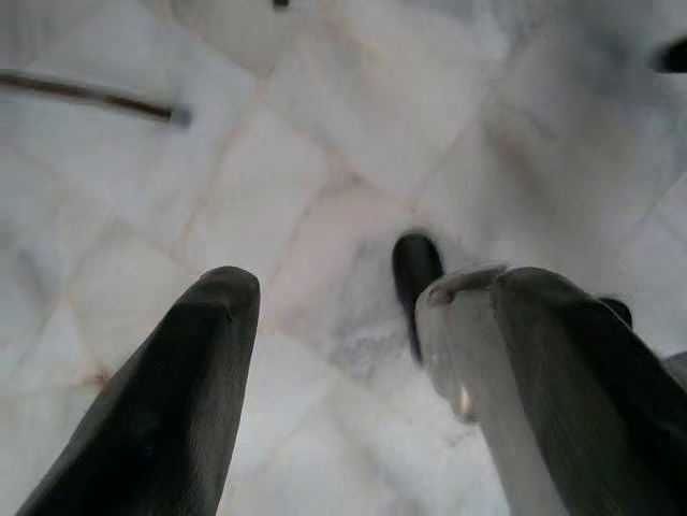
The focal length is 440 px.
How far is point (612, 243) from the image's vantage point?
604mm

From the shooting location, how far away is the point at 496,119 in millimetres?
601

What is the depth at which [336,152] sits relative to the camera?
2.020 feet

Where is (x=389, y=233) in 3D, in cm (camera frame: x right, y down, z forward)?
(6.1, -3.1, 61.7)

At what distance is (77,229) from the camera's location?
0.65 m

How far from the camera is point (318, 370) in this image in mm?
632

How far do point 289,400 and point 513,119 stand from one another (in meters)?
0.51

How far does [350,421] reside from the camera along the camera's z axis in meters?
0.63

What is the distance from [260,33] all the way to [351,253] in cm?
33.8

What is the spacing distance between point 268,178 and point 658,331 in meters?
0.59

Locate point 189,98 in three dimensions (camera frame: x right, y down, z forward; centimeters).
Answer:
(-22.6, -22.7, 62.4)

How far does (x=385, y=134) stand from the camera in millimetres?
611

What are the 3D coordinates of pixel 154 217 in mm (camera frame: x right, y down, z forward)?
(-283, -55, 637)

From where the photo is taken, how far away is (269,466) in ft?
2.11

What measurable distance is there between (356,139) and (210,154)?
0.21 metres

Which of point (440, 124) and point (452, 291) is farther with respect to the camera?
point (440, 124)

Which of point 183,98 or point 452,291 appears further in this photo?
point 183,98

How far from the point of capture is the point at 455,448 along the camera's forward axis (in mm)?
625

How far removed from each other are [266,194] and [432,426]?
41.2 centimetres

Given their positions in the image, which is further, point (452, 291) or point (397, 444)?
point (397, 444)

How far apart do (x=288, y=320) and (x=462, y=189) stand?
311 mm
